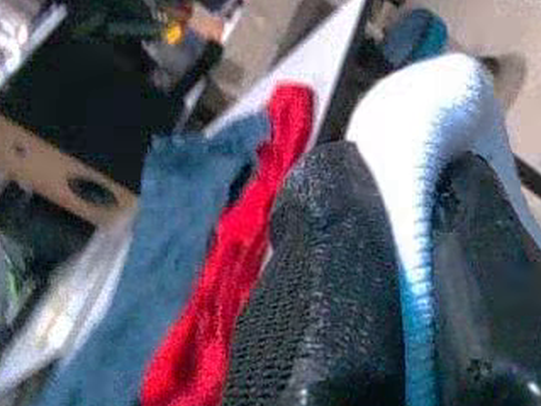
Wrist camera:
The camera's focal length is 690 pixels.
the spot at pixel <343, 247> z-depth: 0.069 meters
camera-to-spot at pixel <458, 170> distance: 0.080 meters
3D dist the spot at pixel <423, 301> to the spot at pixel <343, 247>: 0.010 meters
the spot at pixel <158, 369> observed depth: 0.643 meters
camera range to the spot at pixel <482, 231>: 0.069 meters
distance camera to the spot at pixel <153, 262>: 0.813 meters
